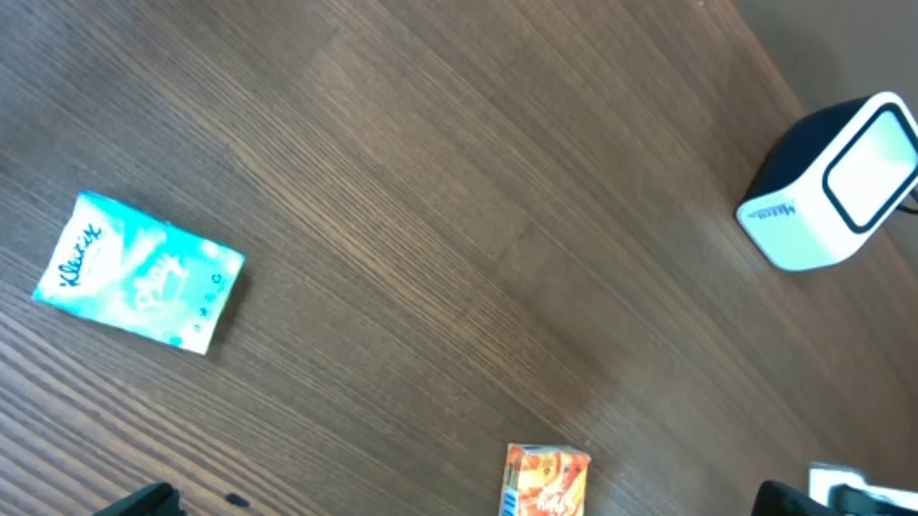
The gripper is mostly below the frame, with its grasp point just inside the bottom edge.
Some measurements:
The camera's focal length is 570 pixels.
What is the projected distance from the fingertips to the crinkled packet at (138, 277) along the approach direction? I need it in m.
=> 0.161 metres.
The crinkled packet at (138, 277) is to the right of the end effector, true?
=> No.
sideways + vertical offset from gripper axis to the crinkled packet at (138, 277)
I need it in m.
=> Left: 0.148 metres, down: 0.023 metres.
